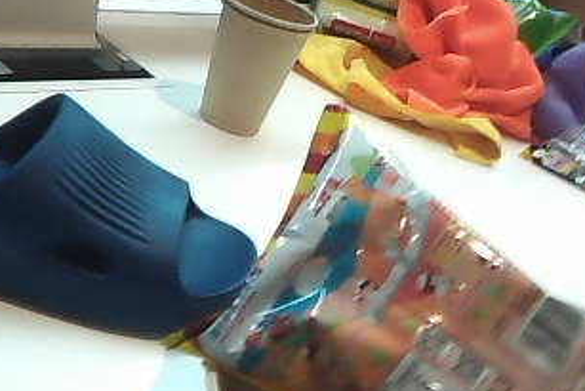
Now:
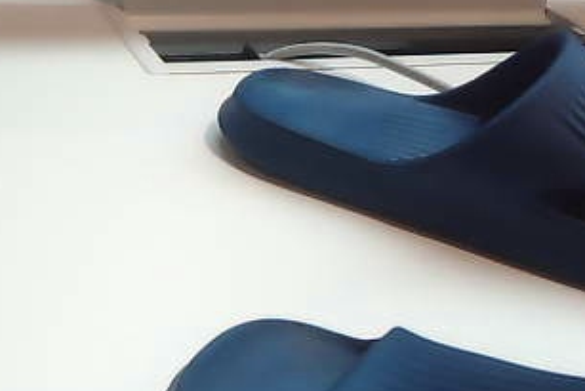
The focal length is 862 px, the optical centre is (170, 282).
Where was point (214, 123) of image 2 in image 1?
out of view
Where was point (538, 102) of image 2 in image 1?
[33, 165]
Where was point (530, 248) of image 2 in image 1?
[40, 293]
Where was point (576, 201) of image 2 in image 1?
[72, 251]
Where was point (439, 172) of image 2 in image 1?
out of view
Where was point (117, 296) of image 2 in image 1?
out of view
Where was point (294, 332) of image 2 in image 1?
out of view
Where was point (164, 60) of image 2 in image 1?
out of view
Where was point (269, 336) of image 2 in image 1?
out of view
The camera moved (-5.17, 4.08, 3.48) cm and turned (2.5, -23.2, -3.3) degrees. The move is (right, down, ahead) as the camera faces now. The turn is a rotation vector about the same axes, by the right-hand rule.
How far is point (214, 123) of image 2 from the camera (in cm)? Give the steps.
Same point in image 1: out of view, so can't triangulate
Depth by eye ≈ 48.7 cm
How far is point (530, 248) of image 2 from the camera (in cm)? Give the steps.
Same point in image 1: (40, 293)
Lens distortion: small
Without the rotation = (40, 293) rotated by (-2.5, 23.2, 3.3) degrees = (393, 334)
Parallax in x = 393 - 530 = -137 px
Pixels from centre = 393 - 170 = 223 px
Depth = (focal length · move right - pixels from centre · move ahead) / parallax = (862 · (-5.17) - 223 · 3.48) / (-137) = (-4456.54 - 776.04) / (-137) = -5232.58 / (-137) = 38.2 cm
